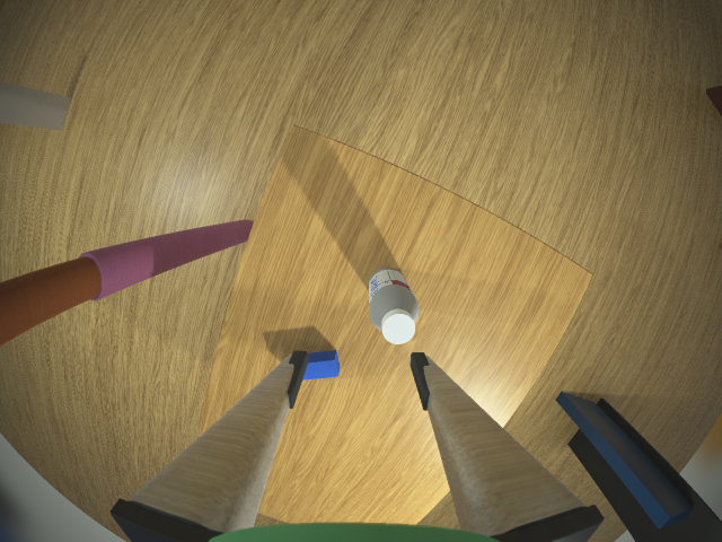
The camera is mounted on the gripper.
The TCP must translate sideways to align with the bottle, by 3.2 cm right.
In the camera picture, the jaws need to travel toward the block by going down.
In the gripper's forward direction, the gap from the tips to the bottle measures 14.0 cm.
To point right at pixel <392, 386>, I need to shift 4.9 cm right and 18.9 cm down.
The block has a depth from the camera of 41.8 cm.
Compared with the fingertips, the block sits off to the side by 5.3 cm left.
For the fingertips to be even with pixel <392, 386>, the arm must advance 27.1 cm.
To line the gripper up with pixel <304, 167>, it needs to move 7.4 cm left.
